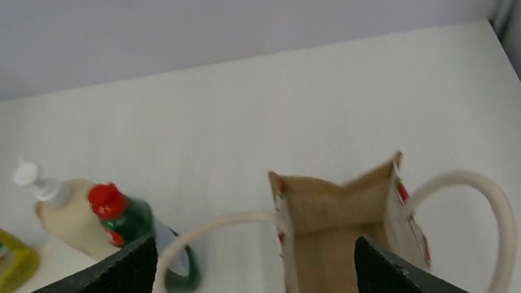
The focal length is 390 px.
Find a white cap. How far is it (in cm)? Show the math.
Location: (52, 191)
Opposite edges: (17, 168), (67, 201)
Span in the image = √((67 − 17)² + (201 − 168)²) = 60 px
Physical span ≈ 6.1 cm
Distance = focal length × physical span / span in the image = 390 × 6.1 / 60 = 39.6 cm
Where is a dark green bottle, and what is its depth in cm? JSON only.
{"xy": [128, 221], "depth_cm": 36.4}
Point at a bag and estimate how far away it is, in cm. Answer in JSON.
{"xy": [321, 216], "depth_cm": 44.7}
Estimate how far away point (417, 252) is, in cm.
36.2
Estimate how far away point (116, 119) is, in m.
0.672
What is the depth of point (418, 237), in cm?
35.1
